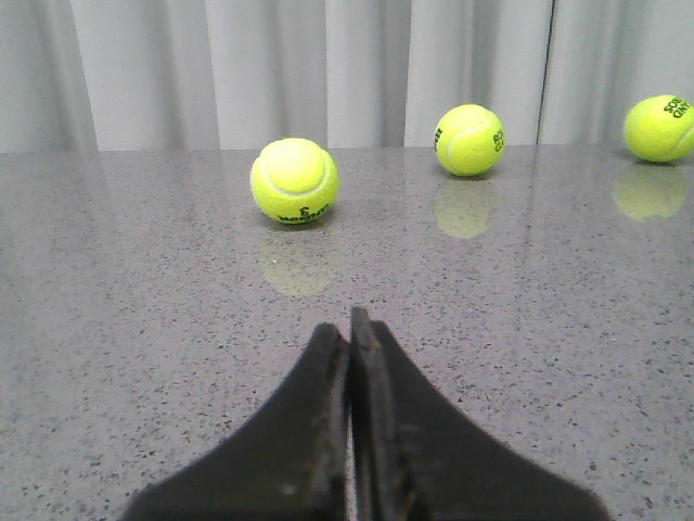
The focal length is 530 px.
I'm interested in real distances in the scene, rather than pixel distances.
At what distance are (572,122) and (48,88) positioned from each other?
2.043ft

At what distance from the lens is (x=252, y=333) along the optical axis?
275 mm

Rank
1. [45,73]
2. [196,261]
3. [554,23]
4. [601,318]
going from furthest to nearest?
[45,73]
[554,23]
[196,261]
[601,318]

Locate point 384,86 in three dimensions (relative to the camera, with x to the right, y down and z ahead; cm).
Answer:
(4.3, -17.6, 62.4)

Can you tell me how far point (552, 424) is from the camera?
211 mm

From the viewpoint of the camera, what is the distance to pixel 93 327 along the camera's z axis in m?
0.287

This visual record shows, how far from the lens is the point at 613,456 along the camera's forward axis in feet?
0.640

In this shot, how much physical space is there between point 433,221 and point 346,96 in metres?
0.266

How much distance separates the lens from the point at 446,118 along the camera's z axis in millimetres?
504

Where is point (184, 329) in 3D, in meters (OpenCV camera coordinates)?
(-0.086, 0.049, 0.282)

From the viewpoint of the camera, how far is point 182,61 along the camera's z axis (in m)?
0.627

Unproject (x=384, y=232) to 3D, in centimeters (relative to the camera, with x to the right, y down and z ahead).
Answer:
(2.7, -0.3, 39.4)

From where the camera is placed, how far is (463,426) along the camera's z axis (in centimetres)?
7.5

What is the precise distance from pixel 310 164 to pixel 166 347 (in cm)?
17.1

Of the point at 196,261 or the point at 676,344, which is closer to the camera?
the point at 676,344

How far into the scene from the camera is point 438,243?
1.229 ft

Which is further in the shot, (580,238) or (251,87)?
(251,87)

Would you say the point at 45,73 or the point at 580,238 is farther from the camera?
the point at 45,73

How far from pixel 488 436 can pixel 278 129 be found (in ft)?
1.998

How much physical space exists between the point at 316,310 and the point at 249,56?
41.2 centimetres

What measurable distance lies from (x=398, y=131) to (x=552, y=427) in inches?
18.87

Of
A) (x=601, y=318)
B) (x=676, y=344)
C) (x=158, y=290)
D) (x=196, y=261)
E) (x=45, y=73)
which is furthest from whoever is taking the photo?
(x=45, y=73)

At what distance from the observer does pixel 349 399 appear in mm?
109
